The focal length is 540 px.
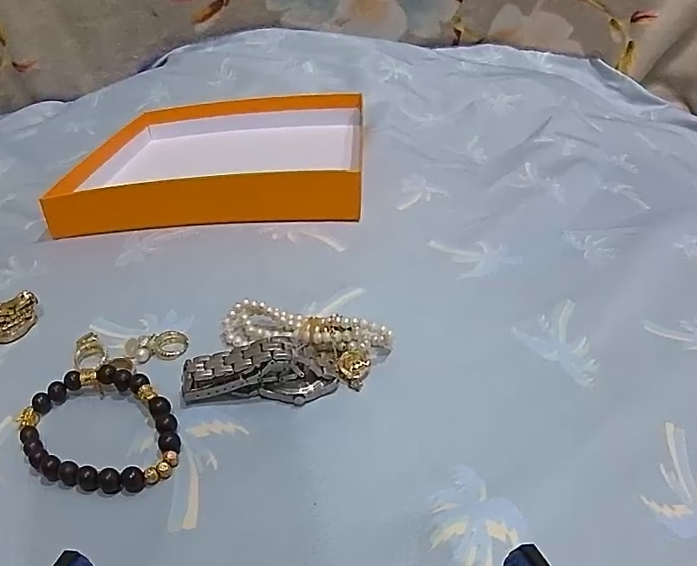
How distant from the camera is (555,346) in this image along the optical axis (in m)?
0.22

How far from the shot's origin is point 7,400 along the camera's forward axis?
193 millimetres

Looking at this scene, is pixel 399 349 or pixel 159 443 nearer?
pixel 159 443

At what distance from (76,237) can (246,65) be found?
0.33m

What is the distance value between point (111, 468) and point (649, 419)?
19.9cm

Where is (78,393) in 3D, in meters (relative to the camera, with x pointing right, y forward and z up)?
(-0.110, 0.195, -0.041)

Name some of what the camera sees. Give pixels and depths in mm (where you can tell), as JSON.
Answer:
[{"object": "pale blue palm-print sheet", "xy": [602, 315], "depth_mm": 238}, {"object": "pearl strand", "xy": [298, 328]}, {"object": "empty orange box", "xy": [211, 198], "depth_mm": 312}, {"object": "beaded bracelet", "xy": [99, 432]}, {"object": "steel watch", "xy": [255, 376], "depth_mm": 189}]

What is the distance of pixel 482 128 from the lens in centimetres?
46.8

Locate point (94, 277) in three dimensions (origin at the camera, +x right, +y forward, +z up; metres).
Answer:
(-0.140, 0.276, 0.008)

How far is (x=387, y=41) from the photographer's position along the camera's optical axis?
2.080 feet

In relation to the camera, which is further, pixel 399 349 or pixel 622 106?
pixel 622 106

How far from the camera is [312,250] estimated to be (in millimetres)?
290

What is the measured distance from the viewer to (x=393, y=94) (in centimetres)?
52.2

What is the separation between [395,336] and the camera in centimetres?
22.3

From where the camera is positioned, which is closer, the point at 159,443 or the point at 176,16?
the point at 159,443

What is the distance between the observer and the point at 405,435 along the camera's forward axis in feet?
0.58

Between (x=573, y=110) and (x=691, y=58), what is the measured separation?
0.880ft

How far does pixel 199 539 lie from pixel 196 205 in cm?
21.8
